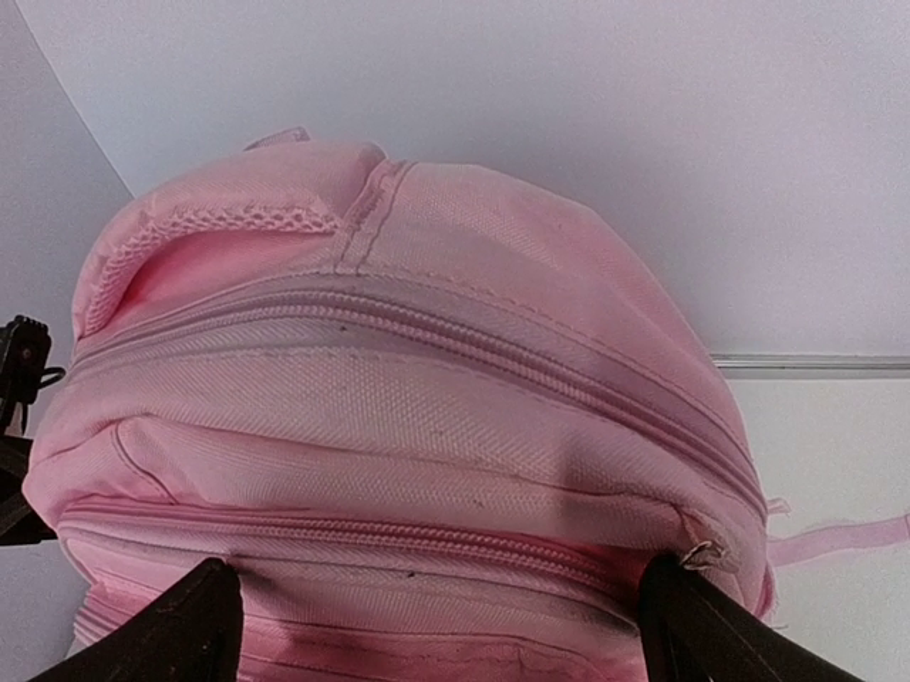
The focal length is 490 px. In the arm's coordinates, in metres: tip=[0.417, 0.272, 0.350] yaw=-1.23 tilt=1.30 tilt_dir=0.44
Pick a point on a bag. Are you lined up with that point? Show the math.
Bag: pixel (428, 428)
Spot straight below the gripper: (455, 586)
Error right in the picture ≈ 0.006 m, ignoring height (the point only appears left of the landing spot because of the viewpoint)
Error up in the picture ≈ 0.019 m
Picture right, in the arm's axes = (cos(yaw), sin(yaw)) = (cos(-1.23), sin(-1.23)) = (0.334, -0.942)
Picture up, in the arm's axes = (-sin(yaw), cos(yaw)) = (0.942, 0.334)
Move = error right × picture right + error up × picture up = 0.006 × (0.334, -0.942) + 0.019 × (0.942, 0.334) = (0.020, 0.001) m
Goal = tip + move = (0.417, 0.272) + (0.020, 0.001) = (0.437, 0.273) m
Distance to move = √(0.020² + 0.001²) = 0.02002 m
Lined up (within 0.02 m)? 0.02002 ≥ 0.02, so no
